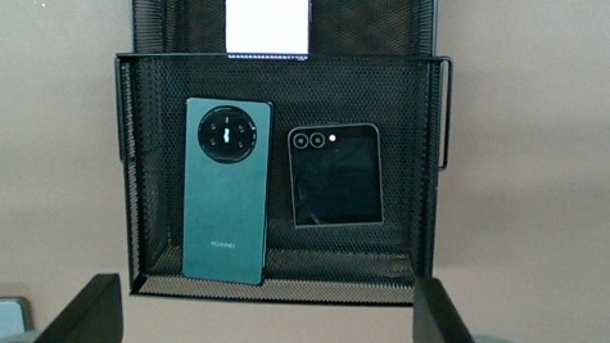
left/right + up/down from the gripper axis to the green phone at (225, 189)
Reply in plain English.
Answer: Shift 5 centimetres left and 3 centimetres down.
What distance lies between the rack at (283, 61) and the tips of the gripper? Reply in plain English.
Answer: It's 26 centimetres.
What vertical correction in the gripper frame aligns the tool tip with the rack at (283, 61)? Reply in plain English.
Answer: Go 7 centimetres up.
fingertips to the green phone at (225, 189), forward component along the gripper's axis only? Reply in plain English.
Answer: 24 centimetres forward.
